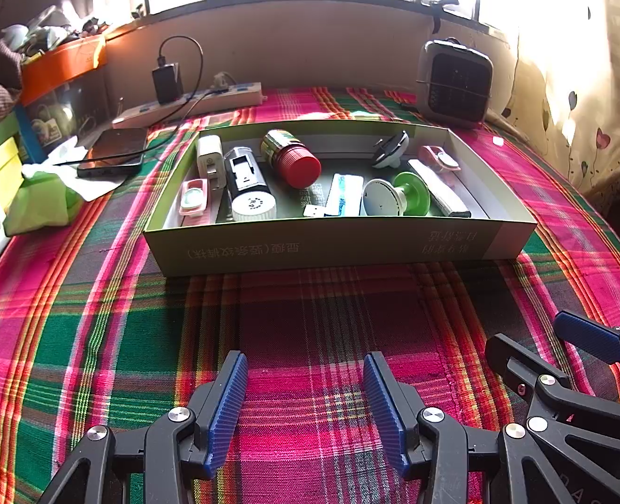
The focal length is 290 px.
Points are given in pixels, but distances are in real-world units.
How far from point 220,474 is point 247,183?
0.169 metres

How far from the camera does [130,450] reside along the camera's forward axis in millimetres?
54

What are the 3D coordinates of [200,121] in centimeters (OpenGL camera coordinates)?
(-15.2, 18.9, -36.1)

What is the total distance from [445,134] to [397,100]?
26.2 centimetres

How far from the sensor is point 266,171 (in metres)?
0.237

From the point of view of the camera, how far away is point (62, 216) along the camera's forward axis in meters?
0.194

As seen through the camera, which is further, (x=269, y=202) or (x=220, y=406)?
(x=269, y=202)

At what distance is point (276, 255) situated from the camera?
0.497 feet

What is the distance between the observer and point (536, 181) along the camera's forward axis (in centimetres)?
28.0

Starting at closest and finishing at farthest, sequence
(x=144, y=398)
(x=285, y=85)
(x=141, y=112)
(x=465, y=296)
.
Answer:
(x=144, y=398)
(x=465, y=296)
(x=141, y=112)
(x=285, y=85)

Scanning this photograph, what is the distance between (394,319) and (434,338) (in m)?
0.023

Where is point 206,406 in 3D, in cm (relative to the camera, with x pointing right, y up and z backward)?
(-3.2, -4.7, -7.6)

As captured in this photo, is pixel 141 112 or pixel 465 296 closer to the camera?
pixel 465 296

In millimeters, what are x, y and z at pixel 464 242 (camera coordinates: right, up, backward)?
(92, 8, -157)

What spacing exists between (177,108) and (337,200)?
34.9cm

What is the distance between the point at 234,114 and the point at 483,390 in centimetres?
41.5

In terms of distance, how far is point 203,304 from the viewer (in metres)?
0.144

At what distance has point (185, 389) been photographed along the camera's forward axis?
0.111 metres

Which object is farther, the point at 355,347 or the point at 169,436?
the point at 355,347

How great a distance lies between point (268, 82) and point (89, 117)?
0.387 meters

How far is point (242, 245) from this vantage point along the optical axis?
14.4 cm

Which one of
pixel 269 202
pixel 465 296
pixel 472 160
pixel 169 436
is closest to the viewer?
pixel 169 436

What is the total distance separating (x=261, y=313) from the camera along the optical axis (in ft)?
0.464
